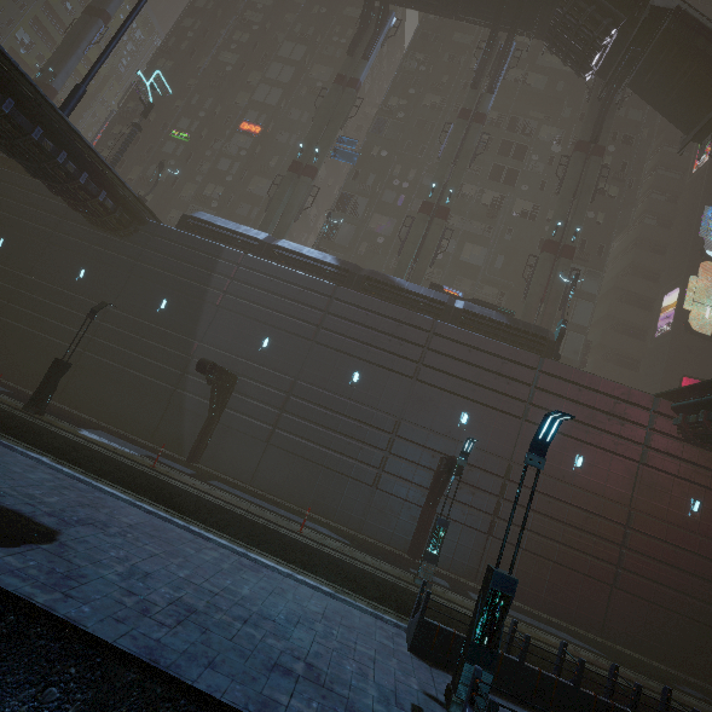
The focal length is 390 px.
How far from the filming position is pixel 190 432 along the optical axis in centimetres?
2095

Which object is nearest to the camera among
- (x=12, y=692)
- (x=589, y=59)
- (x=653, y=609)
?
(x=12, y=692)

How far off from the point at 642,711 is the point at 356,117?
2297 inches

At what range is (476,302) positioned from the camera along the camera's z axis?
1020 inches

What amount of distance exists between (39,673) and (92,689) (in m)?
0.71

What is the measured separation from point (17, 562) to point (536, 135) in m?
46.2

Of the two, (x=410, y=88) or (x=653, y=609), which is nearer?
(x=653, y=609)

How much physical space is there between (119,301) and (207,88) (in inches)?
1146

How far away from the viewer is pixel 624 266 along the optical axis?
122 ft

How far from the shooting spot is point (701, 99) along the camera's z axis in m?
25.1

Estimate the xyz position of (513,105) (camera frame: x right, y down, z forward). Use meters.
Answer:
(16.56, -26.24, 40.70)

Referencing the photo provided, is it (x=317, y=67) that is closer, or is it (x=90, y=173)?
(x=90, y=173)

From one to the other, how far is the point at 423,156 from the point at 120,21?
66.6 metres

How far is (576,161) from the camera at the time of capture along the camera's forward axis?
2869 centimetres

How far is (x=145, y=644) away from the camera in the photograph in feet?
17.9

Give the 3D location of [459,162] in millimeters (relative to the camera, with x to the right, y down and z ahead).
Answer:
(7913, -14622, 29382)

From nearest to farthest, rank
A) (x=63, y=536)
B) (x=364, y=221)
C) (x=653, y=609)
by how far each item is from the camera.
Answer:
(x=63, y=536) < (x=653, y=609) < (x=364, y=221)

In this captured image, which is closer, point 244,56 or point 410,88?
point 410,88

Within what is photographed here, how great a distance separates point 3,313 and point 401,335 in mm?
23374

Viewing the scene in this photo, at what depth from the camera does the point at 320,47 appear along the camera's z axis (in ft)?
140

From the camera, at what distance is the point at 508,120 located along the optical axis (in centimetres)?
3830

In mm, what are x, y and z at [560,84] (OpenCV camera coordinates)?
(20879, -27695, 39405)

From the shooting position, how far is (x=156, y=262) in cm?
2366
